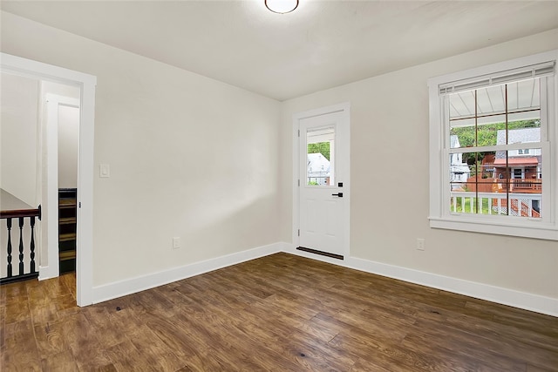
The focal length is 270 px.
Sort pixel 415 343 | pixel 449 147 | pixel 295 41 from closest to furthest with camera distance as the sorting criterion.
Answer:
1. pixel 415 343
2. pixel 295 41
3. pixel 449 147

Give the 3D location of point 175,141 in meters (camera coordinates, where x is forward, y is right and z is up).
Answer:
(3.12, -1.21, 0.52)

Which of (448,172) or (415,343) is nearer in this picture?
(415,343)

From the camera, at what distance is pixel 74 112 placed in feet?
14.9

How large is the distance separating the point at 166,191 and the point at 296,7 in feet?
7.41

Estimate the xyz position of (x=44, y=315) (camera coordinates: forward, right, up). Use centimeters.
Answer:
(227, -200, -111)

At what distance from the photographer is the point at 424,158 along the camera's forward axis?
9.82 ft

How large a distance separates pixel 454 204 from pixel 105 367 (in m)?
3.38

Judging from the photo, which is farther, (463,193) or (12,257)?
(12,257)

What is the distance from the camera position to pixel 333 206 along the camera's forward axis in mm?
3883

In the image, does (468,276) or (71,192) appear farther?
(71,192)

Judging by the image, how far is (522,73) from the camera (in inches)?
97.5

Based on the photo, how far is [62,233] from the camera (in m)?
3.78

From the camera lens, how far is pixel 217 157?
3561mm

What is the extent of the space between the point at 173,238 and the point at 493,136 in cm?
360

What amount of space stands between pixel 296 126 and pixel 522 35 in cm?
272

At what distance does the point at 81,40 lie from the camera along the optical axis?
245cm

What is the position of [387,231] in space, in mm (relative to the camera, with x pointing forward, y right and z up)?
(3260, 1330, -556)

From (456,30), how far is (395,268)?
2507 millimetres

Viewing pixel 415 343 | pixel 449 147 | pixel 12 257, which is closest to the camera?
pixel 415 343

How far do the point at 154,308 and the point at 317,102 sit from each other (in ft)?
10.8

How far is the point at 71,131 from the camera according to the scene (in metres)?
4.50

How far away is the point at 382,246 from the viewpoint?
3.30 meters
